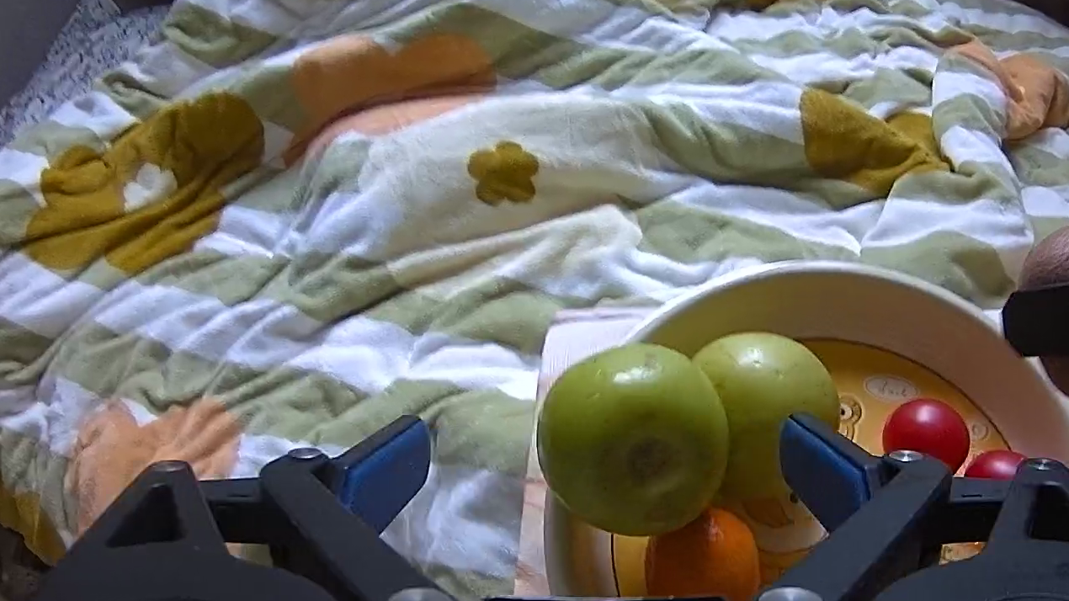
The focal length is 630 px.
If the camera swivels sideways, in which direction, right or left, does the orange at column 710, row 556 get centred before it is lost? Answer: Right
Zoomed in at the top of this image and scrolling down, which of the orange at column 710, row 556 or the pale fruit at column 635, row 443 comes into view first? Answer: The pale fruit
